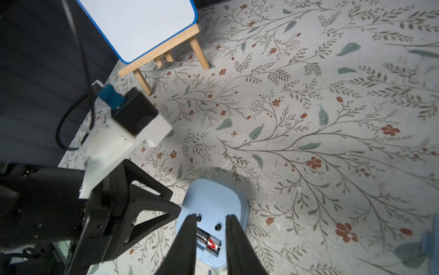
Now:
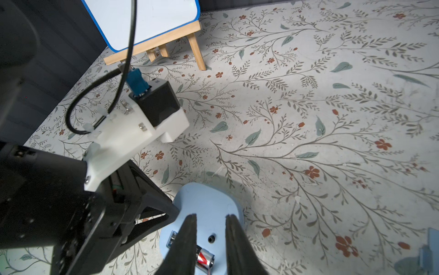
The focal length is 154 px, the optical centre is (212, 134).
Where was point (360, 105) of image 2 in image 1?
[367, 89]
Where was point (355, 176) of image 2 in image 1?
[358, 164]
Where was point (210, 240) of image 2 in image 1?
[216, 229]
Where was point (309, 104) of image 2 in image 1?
[312, 94]
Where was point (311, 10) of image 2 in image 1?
out of view
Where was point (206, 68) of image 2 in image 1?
[209, 66]
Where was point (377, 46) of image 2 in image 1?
[391, 19]
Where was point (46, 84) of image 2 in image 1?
[76, 98]
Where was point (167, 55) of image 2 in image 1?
[171, 59]
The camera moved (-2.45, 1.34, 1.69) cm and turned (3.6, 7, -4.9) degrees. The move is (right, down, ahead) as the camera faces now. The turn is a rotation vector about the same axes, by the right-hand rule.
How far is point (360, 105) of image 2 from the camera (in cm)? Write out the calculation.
Match in image 1: (367, 89)
Lens distortion: small
Without the rotation = (367, 89) rotated by (-3.6, -7, 4.9) degrees = (334, 114)
Disparity in x = 334 - 360 = -26 px
Pixels from centre = 334 - 212 = 122 px
Depth = (focal length × move right - pixels from centre × move ahead) / disparity = (154 × (-2.45) - 122 × 1.69) / (-26) = (-377.3 - 206.18) / (-26) = -583.48 / (-26) = 22.4 cm
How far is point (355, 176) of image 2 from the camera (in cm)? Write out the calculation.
Match in image 1: (358, 164)
Lens distortion: small
Without the rotation = (358, 164) rotated by (-3.6, -7, 4.9) degrees = (325, 181)
Disparity in x = 325 - 355 = -30 px
Pixels from centre = 325 - 212 = 113 px
Depth = (focal length × move right - pixels from centre × move ahead) / disparity = (154 × (-2.45) - 113 × 1.69) / (-30) = (-377.3 - 190.97) / (-30) = -568.27 / (-30) = 18.9 cm
